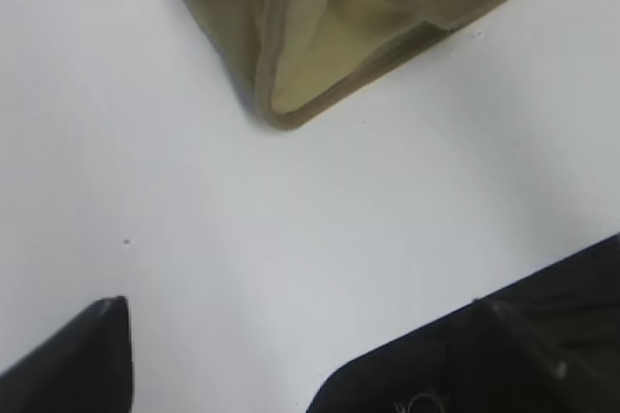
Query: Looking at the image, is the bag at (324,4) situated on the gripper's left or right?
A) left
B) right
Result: B
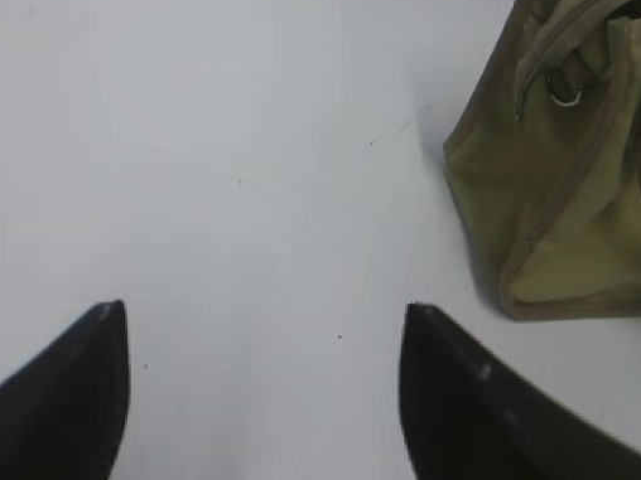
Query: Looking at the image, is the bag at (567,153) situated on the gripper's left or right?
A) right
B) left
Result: A
